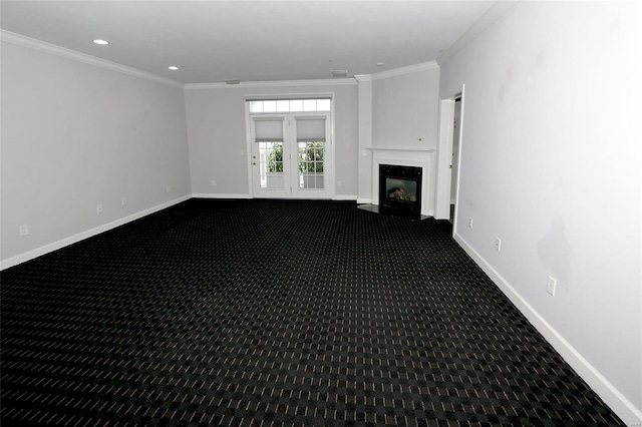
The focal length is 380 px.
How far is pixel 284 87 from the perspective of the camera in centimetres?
842

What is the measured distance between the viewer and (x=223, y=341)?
9.30 feet

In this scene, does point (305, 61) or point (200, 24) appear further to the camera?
point (305, 61)

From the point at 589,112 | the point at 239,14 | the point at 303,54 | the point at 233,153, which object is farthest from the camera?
the point at 233,153

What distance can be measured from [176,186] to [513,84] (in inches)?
278

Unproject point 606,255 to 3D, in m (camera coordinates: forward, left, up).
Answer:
(2.16, -1.62, -0.24)

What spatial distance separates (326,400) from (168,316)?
5.58 feet

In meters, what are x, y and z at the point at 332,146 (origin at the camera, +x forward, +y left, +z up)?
(8.64, -0.26, 1.51)

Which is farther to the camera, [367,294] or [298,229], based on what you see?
[298,229]

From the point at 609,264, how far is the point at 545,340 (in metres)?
0.90

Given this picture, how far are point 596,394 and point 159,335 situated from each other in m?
2.92

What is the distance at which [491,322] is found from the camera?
10.0 ft

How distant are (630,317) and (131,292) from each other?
3882mm

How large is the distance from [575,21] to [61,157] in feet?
19.4

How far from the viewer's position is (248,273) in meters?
4.20

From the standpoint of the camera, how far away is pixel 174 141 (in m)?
8.30

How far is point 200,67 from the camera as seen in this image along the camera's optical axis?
6.61 metres

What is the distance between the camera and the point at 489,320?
309 centimetres

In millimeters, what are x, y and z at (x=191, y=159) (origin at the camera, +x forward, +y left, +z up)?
(9062, 3093, 1278)

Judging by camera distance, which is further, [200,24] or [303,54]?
[303,54]

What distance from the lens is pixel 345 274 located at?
13.6ft

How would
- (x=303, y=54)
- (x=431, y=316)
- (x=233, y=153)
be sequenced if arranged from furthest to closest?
(x=233, y=153) > (x=303, y=54) > (x=431, y=316)

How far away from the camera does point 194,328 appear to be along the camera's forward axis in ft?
9.94
